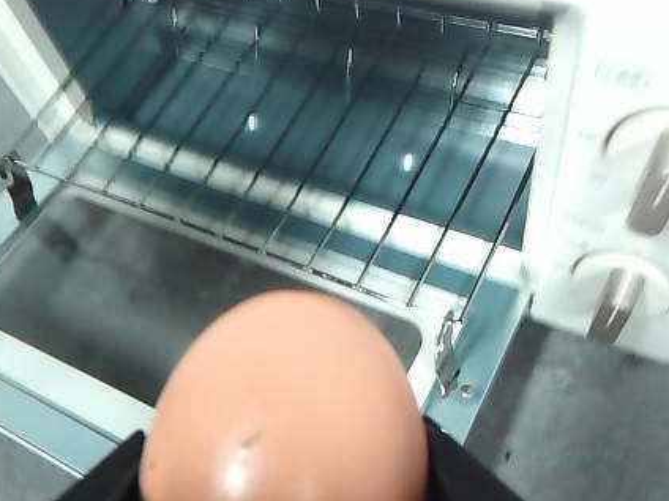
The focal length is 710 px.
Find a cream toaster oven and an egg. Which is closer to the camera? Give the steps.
Cream toaster oven: pixel (475, 120), depth: about 39.5 cm
Egg: pixel (286, 459), depth: about 8.7 cm
Compare the depths: 8.7 < 39.5
Closer to the camera: egg
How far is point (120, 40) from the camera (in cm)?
42.5
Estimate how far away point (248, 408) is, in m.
0.091
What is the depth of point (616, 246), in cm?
25.2
